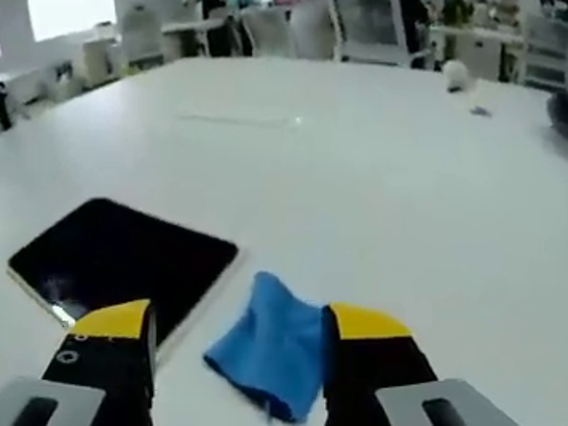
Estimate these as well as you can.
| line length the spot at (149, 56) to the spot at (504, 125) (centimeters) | 351.4 |
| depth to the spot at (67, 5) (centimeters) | 364.1 |
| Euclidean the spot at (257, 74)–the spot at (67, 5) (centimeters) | 496.2 |
